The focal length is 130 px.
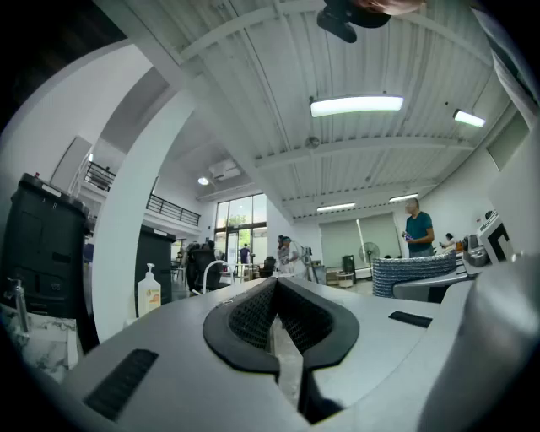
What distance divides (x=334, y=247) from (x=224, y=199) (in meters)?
5.649

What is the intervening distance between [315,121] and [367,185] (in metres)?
2.628

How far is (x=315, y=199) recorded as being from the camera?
363.7 centimetres

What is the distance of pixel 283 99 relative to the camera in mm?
1227

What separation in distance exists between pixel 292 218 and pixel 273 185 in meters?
2.505

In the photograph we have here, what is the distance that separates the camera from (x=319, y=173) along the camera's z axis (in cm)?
267.6

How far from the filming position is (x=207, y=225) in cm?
605.5

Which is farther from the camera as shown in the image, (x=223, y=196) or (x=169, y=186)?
(x=223, y=196)

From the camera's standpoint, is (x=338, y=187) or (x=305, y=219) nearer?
(x=338, y=187)

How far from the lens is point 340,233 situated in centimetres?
465.3

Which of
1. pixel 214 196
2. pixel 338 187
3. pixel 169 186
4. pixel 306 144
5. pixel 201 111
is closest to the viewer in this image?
pixel 201 111

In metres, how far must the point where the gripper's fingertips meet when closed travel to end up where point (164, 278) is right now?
1.225

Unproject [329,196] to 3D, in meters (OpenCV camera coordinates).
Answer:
(1.657, -0.543, 3.543)

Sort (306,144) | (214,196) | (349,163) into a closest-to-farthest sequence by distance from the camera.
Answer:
(306,144)
(349,163)
(214,196)

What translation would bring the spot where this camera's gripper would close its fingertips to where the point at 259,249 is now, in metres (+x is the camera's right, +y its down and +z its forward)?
(-0.577, 1.426, 5.207)

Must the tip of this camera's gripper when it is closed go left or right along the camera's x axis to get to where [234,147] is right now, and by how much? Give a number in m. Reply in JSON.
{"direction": "left", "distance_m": 0.548}

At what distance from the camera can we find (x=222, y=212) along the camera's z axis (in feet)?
20.720

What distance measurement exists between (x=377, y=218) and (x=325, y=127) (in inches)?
179.51

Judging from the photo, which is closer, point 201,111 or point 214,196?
point 201,111

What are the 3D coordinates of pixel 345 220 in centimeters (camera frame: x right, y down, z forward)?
(291.9, 24.0, 473.4)

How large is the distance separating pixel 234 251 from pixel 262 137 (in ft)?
15.965

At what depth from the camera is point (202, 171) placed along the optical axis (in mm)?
5213

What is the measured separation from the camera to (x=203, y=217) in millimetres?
6294

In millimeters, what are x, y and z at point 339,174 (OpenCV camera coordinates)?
(1546, -939, 2696)

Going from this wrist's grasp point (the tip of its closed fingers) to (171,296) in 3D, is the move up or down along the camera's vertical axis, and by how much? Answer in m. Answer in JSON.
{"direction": "down", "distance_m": 0.665}

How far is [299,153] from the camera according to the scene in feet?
6.541

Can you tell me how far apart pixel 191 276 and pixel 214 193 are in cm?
499.0
